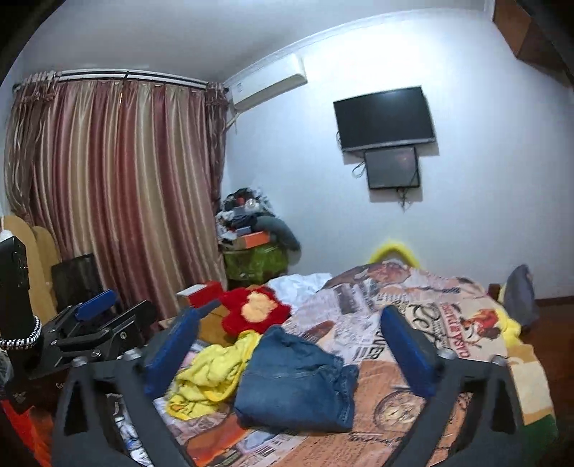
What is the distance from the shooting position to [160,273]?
5.172ft

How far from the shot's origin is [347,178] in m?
1.704

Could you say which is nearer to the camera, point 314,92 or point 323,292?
point 323,292

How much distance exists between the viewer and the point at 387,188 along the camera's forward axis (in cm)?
148.7

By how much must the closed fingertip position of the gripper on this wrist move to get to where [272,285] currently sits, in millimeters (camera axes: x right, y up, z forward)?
(-97, -209, 1091)

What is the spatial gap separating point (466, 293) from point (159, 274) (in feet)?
6.560

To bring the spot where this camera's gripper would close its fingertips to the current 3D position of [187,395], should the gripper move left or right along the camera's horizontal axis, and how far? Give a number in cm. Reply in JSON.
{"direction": "left", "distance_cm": 29.0}

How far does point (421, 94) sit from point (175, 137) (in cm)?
217.7

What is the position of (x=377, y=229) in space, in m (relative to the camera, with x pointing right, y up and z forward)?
(0.703, 0.098, 1.663)

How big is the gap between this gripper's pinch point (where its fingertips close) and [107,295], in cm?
21.4

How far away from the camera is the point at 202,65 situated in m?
1.625

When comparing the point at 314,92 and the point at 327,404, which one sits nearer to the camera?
the point at 327,404

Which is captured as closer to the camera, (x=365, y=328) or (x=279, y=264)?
(x=365, y=328)

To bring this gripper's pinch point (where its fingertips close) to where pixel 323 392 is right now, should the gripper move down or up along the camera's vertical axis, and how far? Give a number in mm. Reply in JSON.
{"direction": "down", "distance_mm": 256}

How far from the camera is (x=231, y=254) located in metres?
1.950

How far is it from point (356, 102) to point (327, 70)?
0.474m

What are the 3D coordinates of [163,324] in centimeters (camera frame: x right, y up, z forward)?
(-83.5, -54.2, 121.0)

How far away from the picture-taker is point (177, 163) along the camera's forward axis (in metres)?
1.807

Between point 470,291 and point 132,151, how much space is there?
7.915ft

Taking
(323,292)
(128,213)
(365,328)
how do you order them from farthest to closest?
(128,213) → (323,292) → (365,328)

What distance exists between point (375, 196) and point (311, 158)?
2.129ft

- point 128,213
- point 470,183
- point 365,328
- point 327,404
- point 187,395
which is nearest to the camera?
point 327,404

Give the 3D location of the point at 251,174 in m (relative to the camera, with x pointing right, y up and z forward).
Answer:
(-0.405, 0.720, 2.256)

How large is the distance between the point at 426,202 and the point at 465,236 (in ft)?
1.354

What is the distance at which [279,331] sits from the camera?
57.5 cm

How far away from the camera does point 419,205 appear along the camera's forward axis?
142.5 cm

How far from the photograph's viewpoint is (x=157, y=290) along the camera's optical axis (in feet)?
5.034
